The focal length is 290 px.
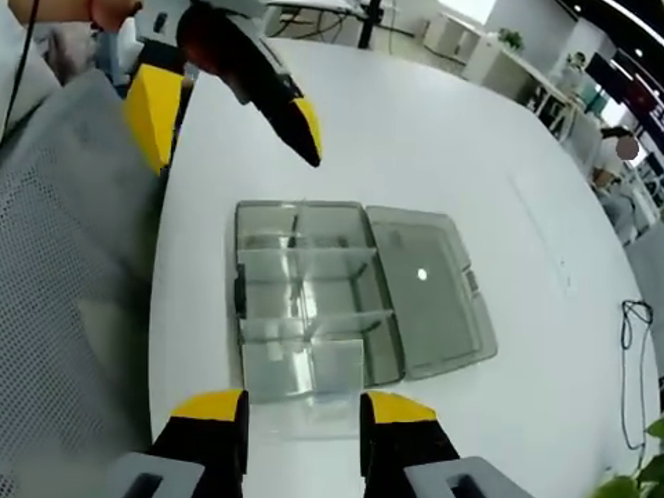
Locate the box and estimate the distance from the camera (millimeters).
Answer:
[304, 291], 260 millimeters

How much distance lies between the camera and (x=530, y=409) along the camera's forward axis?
248mm

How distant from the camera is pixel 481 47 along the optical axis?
2716mm

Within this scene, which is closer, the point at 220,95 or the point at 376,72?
the point at 220,95

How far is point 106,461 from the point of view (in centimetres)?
12.4

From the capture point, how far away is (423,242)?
29.7cm

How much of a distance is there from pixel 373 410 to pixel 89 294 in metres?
0.232

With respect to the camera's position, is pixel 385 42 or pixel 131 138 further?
pixel 385 42

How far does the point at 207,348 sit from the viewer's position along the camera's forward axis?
21.1cm

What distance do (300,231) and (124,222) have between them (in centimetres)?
17.8

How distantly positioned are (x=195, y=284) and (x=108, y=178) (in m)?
0.136

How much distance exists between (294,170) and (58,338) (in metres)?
0.302

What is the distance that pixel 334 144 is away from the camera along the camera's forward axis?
388mm

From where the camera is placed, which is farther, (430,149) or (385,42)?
(385,42)

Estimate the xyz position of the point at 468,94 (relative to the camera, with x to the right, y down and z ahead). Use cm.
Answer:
(41.2, -45.7, 71.0)

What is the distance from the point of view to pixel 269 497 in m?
0.159

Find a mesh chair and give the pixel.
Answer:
(28, 298)

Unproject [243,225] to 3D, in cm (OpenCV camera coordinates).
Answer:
(-7.9, -2.2, 25.5)

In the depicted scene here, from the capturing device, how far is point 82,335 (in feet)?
0.518
